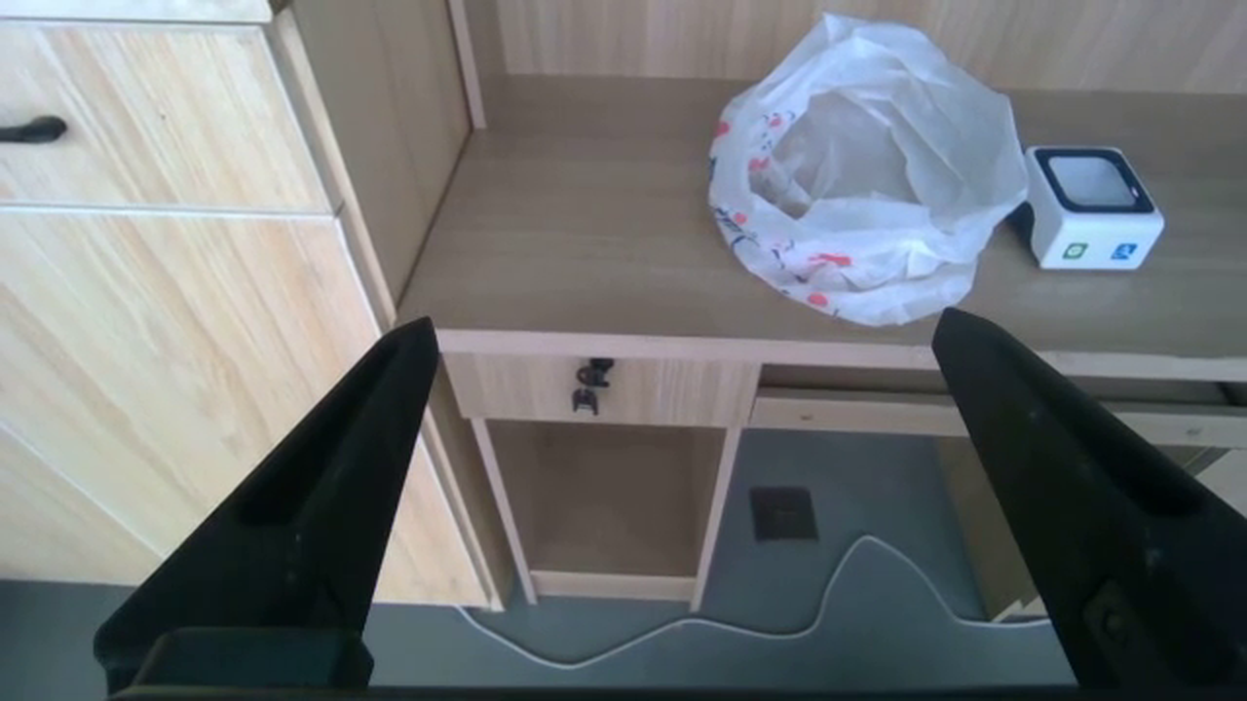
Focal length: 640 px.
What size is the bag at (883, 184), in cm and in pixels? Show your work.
Actual span ≈ 26.1 cm
Edge pixels: (746, 92), (981, 249)
Apparent span = √((981 - 746)² + (249 - 92)²) = 283 px
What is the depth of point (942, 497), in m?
1.174
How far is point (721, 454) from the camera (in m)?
0.714
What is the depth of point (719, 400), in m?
0.612
